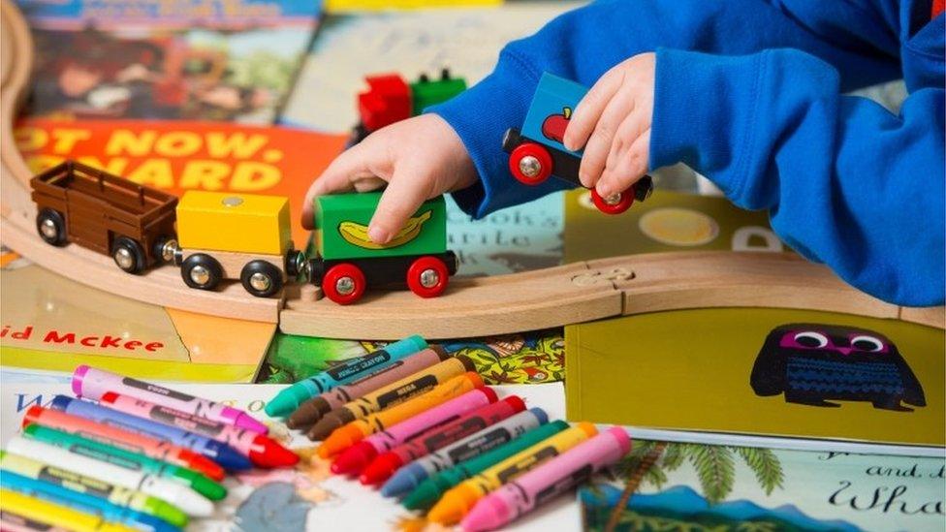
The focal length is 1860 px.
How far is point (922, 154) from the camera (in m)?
0.877
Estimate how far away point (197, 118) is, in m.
1.219
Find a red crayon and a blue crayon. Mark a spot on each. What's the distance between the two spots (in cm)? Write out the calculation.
Red crayon: pixel (122, 439), depth ~ 82.1 cm
Blue crayon: pixel (154, 430), depth ~ 83.0 cm
Difference in the image plane ~ 1.3 cm
Depth difference = 83.0 - 82.1 = 0.9 cm
Straight-line distance = sqrt(difference in the image plane**2 + depth difference**2) = sqrt(1.3**2 + 0.9**2) = 1.6 cm
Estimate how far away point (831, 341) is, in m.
0.958
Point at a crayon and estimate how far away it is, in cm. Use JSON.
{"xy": [113, 475], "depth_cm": 79.9}
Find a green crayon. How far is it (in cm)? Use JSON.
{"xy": [126, 458], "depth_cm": 80.7}
